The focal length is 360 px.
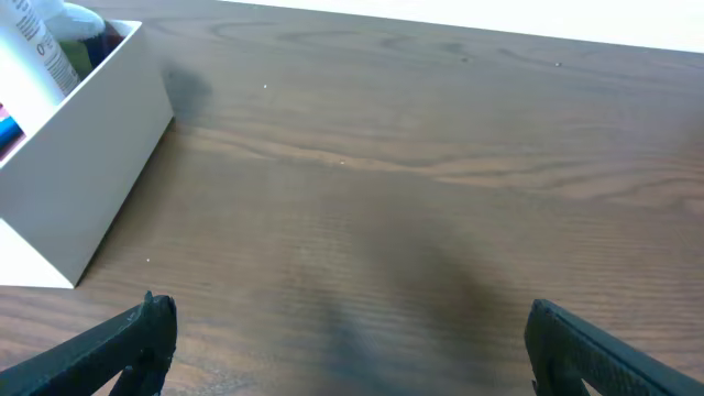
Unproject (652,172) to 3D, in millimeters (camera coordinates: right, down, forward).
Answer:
(290, -23, 337)

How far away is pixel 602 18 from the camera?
51.2cm

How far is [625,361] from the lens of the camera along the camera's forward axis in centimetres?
6.1

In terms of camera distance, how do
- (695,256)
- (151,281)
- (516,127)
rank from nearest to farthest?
(151,281) < (695,256) < (516,127)

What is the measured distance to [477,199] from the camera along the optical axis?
30.1 centimetres

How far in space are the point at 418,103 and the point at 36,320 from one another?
0.365 meters

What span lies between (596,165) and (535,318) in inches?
12.55

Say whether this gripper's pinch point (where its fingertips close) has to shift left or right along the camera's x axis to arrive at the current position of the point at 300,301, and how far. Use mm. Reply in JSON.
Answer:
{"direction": "left", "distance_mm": 31}

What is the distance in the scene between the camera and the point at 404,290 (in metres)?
0.241

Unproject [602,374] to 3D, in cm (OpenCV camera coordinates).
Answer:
(4.7, 3.3, 6.6)

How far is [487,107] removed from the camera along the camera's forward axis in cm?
39.6

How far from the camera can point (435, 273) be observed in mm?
251

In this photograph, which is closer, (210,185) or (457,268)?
(457,268)

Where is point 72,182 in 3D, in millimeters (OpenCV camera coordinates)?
(-172, -9, 220)

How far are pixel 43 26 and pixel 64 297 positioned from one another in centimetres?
16.7

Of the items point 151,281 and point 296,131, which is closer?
point 151,281

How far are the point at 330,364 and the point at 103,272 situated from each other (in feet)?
0.538

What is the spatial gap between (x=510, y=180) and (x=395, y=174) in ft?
0.341

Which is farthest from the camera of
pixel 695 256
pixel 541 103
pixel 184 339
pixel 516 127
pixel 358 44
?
pixel 358 44

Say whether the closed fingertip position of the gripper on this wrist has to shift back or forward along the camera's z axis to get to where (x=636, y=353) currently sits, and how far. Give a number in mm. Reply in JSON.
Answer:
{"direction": "back", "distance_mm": 31}

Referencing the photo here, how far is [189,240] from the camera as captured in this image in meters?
0.258

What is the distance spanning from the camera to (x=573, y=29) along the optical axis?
0.528 m

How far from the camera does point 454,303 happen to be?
237 millimetres

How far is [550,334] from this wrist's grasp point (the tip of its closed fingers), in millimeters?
49

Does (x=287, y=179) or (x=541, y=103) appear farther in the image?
(x=541, y=103)

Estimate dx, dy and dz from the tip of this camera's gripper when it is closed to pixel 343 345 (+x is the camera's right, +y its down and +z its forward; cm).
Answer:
(-0.3, 5.5, 11.9)

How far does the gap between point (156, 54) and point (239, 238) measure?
0.310 metres
